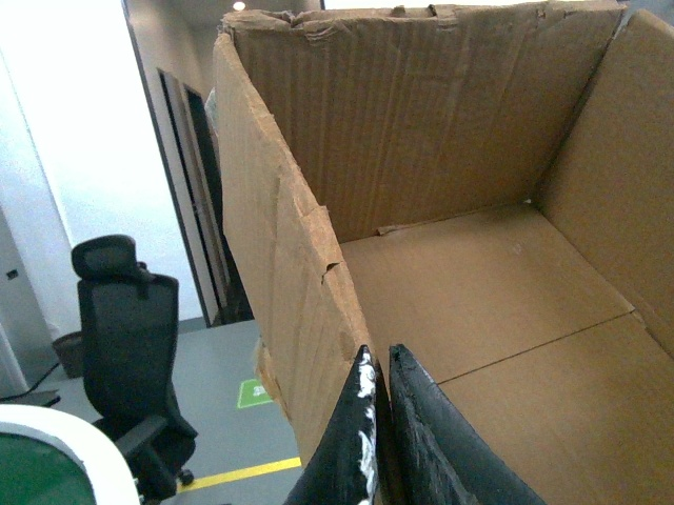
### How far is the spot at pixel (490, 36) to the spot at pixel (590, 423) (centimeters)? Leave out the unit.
26.3

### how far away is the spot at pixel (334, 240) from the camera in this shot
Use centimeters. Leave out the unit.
12.1

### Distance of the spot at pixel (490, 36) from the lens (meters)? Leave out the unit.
0.270

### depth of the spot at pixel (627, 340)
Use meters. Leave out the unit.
0.327

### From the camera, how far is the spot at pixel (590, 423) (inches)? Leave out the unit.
11.1

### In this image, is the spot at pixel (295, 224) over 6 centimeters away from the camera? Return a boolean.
true

